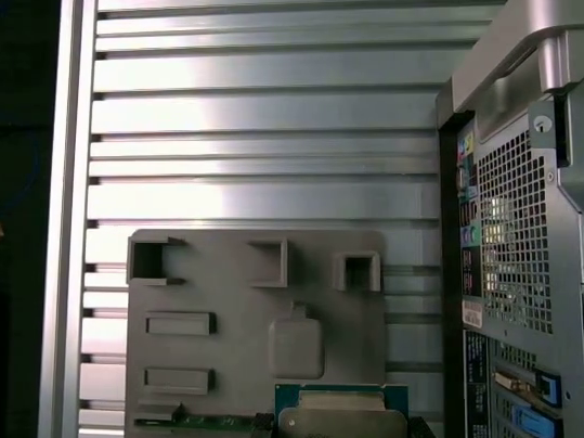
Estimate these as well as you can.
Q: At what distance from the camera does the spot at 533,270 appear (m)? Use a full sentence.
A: From the lens, the spot at 533,270 is about 0.236 metres away.
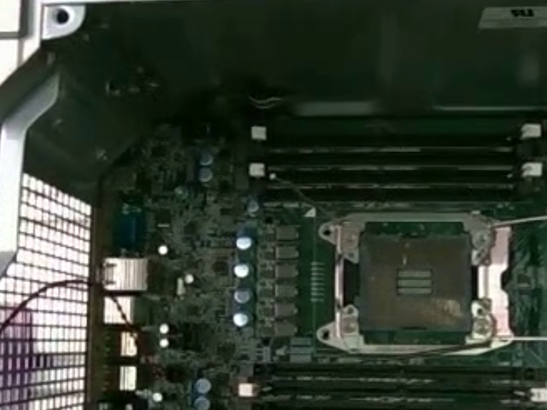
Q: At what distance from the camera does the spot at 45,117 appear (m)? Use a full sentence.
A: From the lens, the spot at 45,117 is about 0.252 metres away.
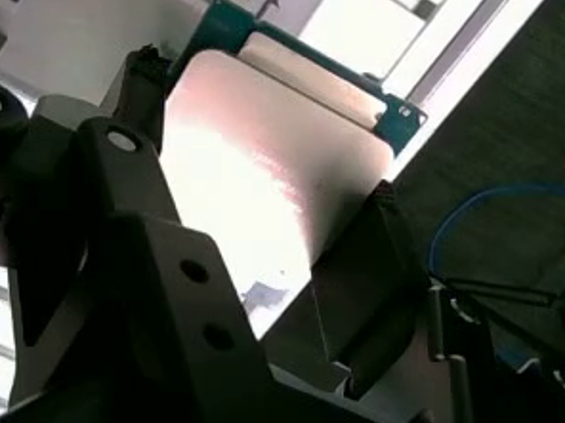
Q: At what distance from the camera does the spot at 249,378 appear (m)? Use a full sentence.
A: From the lens, the spot at 249,378 is about 0.080 metres away.
